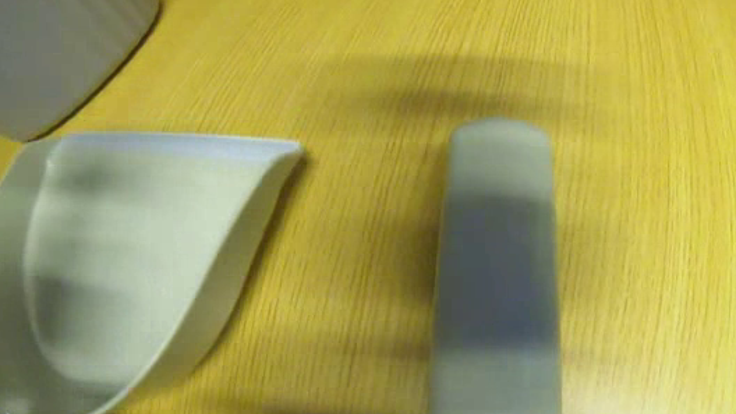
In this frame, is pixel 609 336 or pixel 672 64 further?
pixel 672 64

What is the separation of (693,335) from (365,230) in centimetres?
13.6

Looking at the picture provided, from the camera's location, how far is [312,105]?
20.8 cm

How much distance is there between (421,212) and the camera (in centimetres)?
17.3

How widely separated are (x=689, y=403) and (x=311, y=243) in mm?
164

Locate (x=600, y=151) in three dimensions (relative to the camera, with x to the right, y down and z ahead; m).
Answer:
(0.093, -0.030, 0.166)

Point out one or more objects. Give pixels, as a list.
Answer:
- broom (496, 343)

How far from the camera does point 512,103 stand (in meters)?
0.183

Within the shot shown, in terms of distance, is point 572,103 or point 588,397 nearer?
point 588,397

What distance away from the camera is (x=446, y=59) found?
0.201 metres

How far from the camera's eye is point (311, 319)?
16.5cm

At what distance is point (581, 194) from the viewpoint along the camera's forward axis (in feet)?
0.524

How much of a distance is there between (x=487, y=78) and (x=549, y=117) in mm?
36

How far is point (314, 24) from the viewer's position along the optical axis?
0.233 m

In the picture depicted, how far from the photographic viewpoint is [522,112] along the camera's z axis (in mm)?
180

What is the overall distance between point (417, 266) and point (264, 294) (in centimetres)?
6.4

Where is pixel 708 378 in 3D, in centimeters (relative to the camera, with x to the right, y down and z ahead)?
(12.5, 6.8, 11.7)
